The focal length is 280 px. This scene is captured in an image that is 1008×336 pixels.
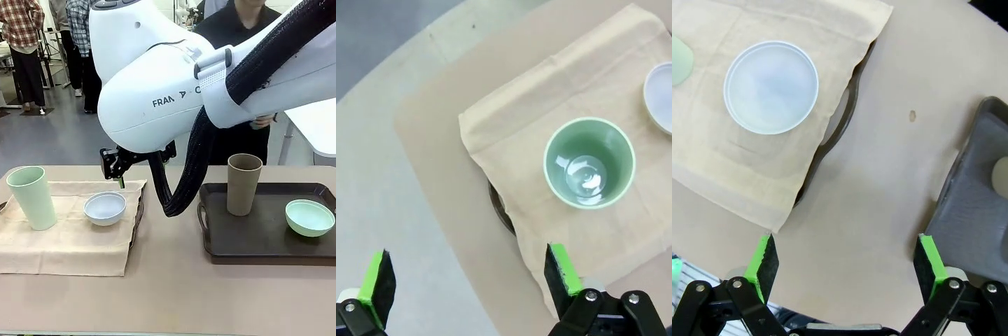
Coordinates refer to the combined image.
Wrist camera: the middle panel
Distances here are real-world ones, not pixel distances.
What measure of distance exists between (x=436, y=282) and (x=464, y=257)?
3.405ft

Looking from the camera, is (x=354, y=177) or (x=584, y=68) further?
(x=354, y=177)

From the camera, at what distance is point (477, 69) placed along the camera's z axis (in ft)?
1.592

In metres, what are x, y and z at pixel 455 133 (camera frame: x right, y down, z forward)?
(-0.083, -0.060, 0.478)

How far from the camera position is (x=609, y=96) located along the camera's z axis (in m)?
0.410

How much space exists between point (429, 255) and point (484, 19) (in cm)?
136.0

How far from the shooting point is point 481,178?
454mm

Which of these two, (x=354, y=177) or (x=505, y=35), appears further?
(x=354, y=177)

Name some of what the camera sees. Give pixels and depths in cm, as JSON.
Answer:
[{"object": "green cup", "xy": [590, 162], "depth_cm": 38.9}]

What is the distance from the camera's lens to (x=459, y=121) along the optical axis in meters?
0.472

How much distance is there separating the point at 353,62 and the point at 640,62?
6.431ft

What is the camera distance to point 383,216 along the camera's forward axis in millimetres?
1473

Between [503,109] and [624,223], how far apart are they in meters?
0.254

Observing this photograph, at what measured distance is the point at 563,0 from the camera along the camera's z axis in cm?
46.1

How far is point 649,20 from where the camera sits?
38.6 centimetres

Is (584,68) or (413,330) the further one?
(413,330)

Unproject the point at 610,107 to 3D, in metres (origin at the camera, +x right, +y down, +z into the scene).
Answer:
(0.166, -0.094, 0.408)

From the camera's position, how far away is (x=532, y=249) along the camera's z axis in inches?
15.65
